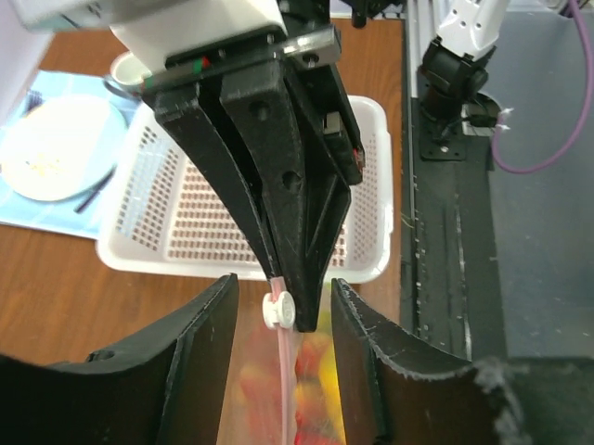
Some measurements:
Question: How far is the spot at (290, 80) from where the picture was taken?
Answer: About 12.6 cm from the camera.

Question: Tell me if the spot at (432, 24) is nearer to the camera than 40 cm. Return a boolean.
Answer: false

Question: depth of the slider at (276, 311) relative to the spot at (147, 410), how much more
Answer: The slider at (276, 311) sits 9.2 cm further back.

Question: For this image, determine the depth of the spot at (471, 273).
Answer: The spot at (471, 273) sits about 49.7 cm away.

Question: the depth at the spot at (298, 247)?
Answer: Estimated at 15.8 cm.

